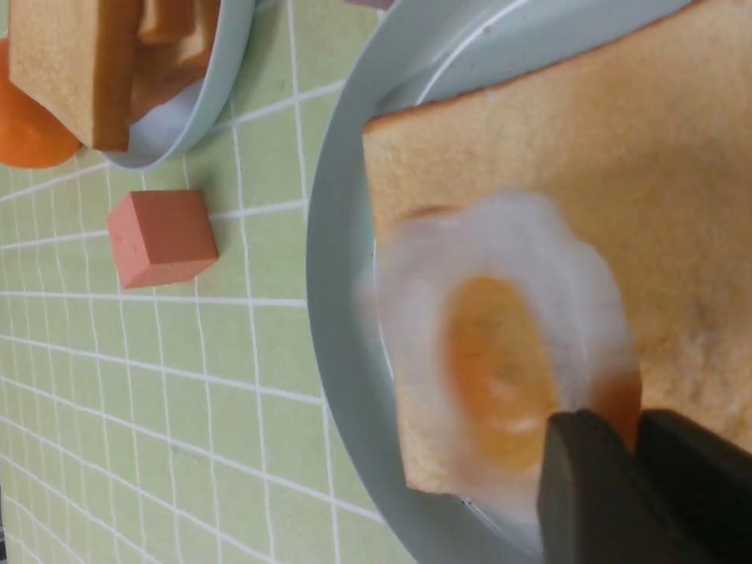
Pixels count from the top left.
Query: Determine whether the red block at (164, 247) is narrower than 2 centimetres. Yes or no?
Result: No
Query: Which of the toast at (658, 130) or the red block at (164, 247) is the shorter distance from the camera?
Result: toast
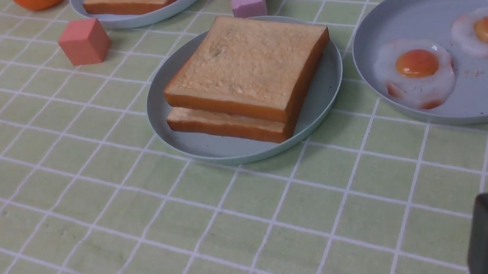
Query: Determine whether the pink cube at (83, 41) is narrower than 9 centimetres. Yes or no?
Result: Yes
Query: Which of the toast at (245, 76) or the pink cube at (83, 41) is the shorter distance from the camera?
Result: toast
